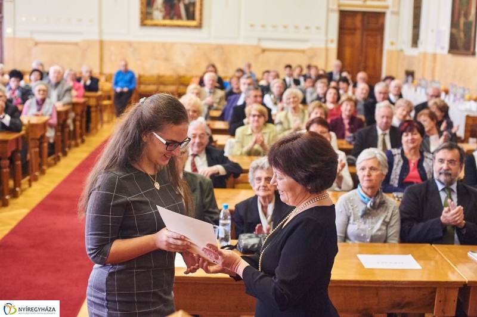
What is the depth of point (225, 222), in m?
4.33
